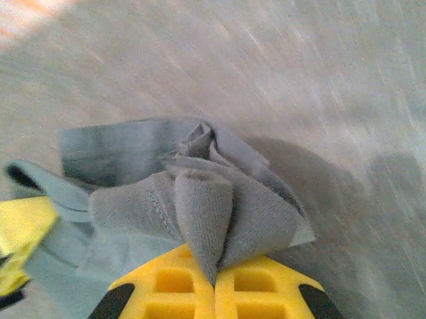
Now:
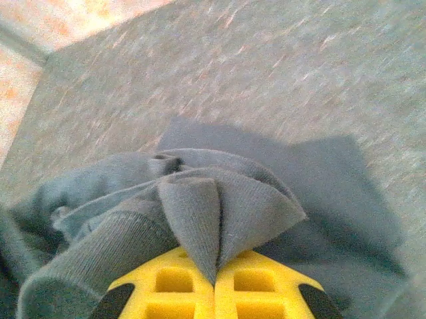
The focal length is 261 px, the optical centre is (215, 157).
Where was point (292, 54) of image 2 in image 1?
[254, 57]
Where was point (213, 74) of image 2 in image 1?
[167, 84]
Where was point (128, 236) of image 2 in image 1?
moved
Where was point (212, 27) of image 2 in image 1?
[155, 17]
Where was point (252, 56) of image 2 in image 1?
[208, 59]
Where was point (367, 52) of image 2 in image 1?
[347, 52]
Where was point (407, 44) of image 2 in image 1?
[399, 41]
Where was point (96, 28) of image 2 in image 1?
[29, 21]
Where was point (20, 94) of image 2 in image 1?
out of view
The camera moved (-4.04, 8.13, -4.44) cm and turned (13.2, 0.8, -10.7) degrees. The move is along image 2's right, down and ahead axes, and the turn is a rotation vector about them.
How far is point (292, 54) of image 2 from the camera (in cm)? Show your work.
Match in image 1: (254, 57)
Lens distortion: small
With the camera's turn undone = (254, 57) rotated by (-13.2, -0.8, 10.7) degrees = (260, 129)
Disparity in y = 129 - 54 = 75 px
Pixels from centre = 129 - 157 = -28 px
Depth = (focal length * move down - pixels from centre * move ahead) / disparity = (261 * 8.13 - (-28) * (-4.44)) / 75 = (2121.93 - 124.32) / 75 = 1997.61 / 75 = 26.6 cm
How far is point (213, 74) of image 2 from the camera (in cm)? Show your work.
Match in image 1: (167, 84)
Lens distortion: small
With the camera's turn undone = (167, 84) rotated by (-13.2, -0.8, 10.7) degrees = (174, 138)
Disparity in y = 138 - 74 = 64 px
Pixels from centre = 138 - 157 = -19 px
Depth = (focal length * move down - pixels from centre * move ahead) / disparity = (261 * 8.13 - (-19) * (-4.44)) / 64 = (2121.93 - 84.36) / 64 = 2037.57 / 64 = 31.8 cm
